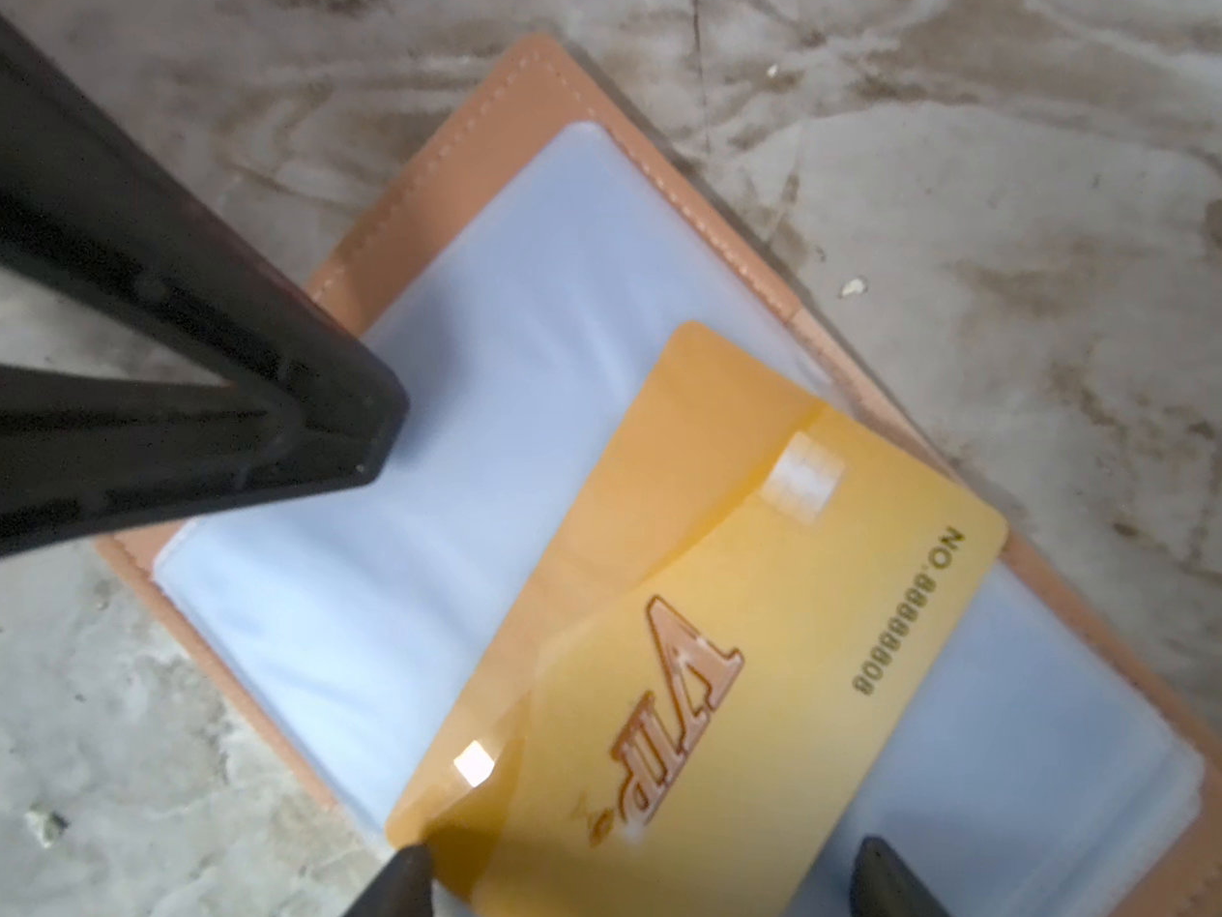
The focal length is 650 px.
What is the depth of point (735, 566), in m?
0.09
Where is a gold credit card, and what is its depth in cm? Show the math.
Pixel: (762, 570)
Opposite edges: (520, 595), (853, 795)
Span in pixels = sqrt((853 - 520)^2 + (795 - 595)^2) = 388 px
Physical span ≈ 5.4 cm
Depth = focal length * physical span / span in pixels = 650 * 5.4 / 388 = 9.0 cm
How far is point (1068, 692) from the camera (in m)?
0.10
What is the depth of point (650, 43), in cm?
10.9
